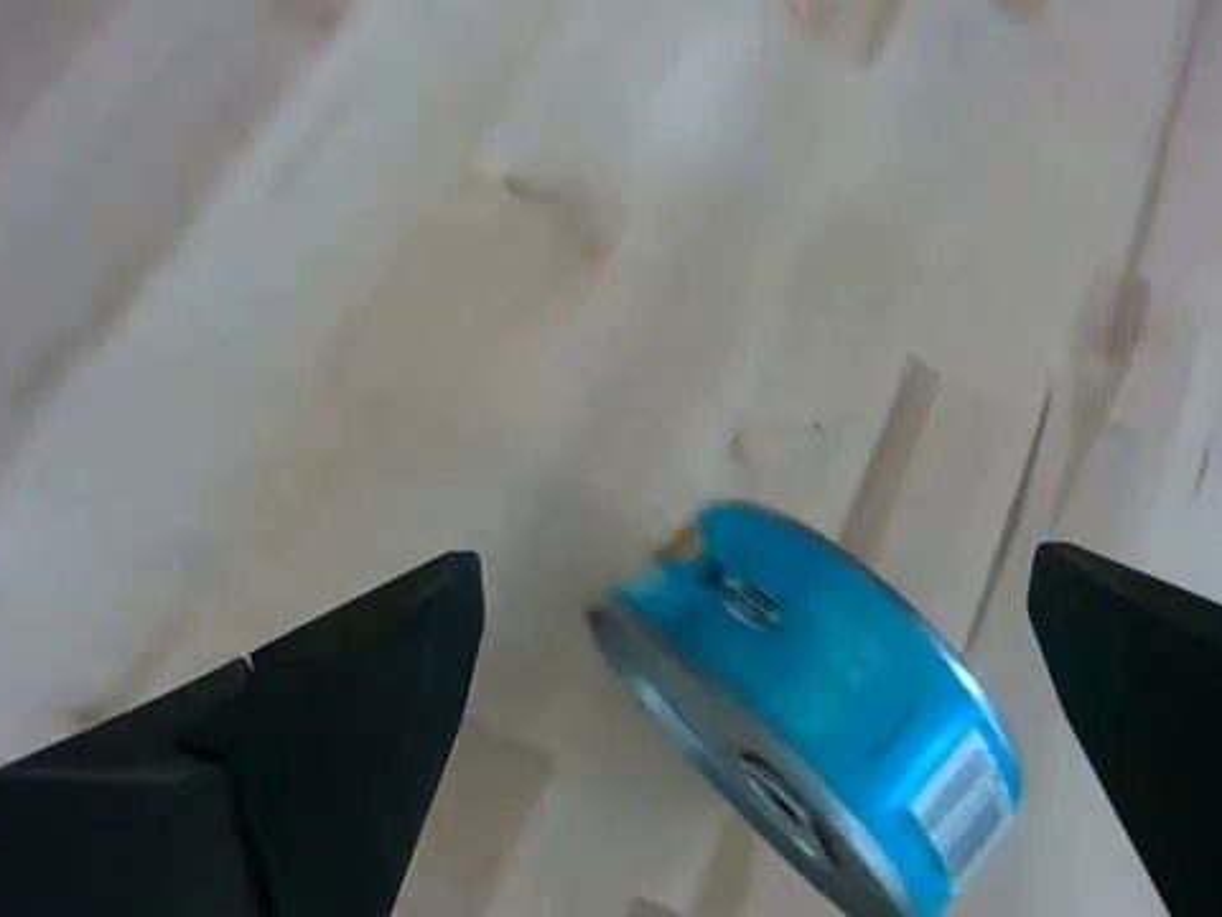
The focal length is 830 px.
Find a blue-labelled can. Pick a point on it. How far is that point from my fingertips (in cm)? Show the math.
Where the fingertips would meet: at (777, 594), depth ≈ 10.9 cm
Blue-labelled can: at (800, 683), depth ≈ 12.4 cm
Forward = object depth - fingertip depth = 12.4 - 10.9 = 1.5 cm
Right of the fingertips ≈ 0.5 cm
Down from the fingertips ≈ 1.6 cm
Total distance = √(forward² + right² + down²) = √(1.5² + 0.5² + 1.6²) = 2.2 cm
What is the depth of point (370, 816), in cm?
7.8
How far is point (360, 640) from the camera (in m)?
0.078
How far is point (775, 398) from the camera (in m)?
0.223
